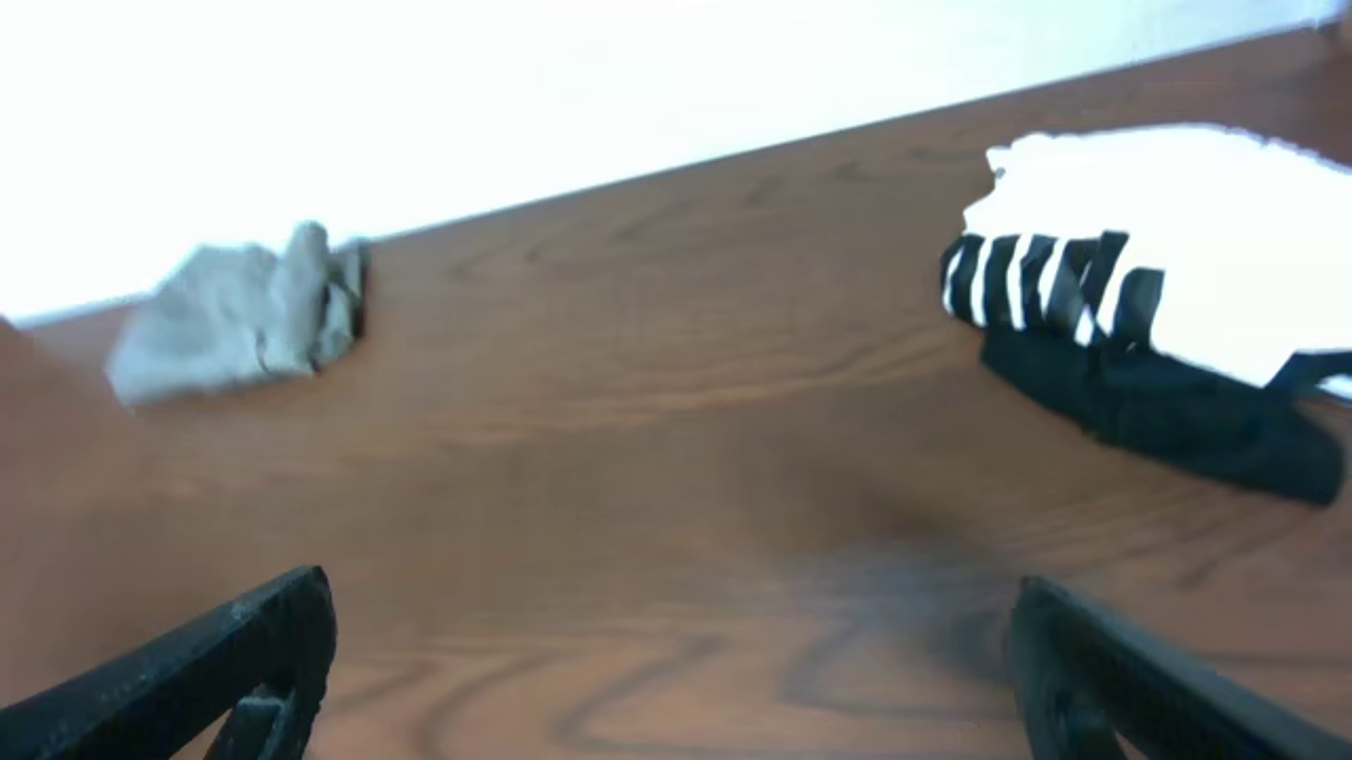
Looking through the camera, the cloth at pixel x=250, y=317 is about 70.7 centimetres away.
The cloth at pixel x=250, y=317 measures 25.4 centimetres across.
